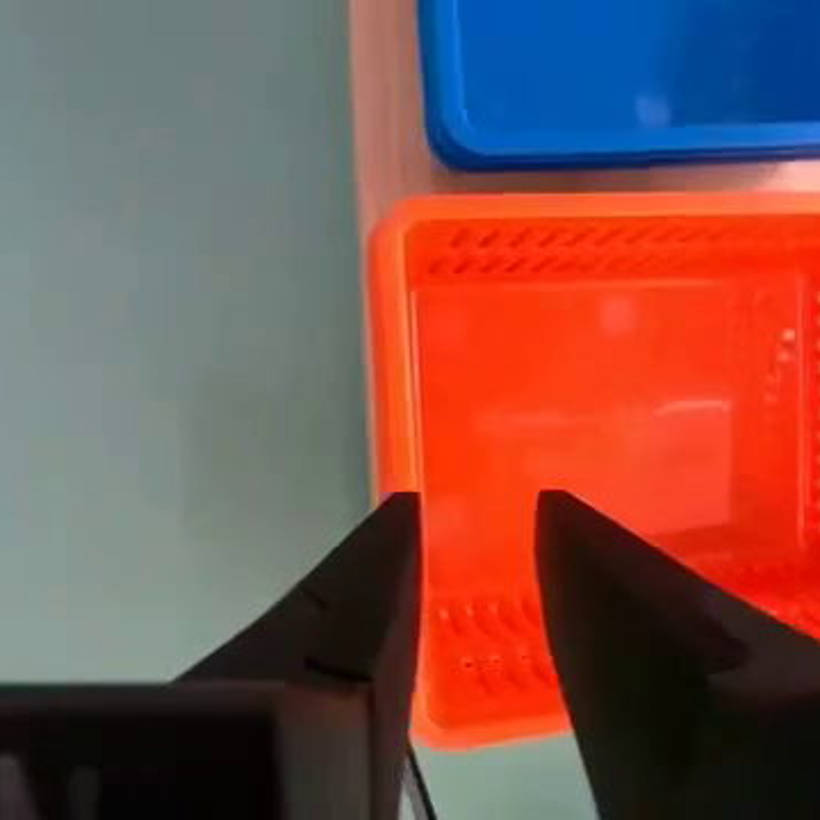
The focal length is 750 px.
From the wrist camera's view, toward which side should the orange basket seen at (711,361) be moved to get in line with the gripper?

left

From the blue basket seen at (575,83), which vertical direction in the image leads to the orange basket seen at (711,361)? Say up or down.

down

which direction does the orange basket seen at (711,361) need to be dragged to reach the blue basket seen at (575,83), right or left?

left

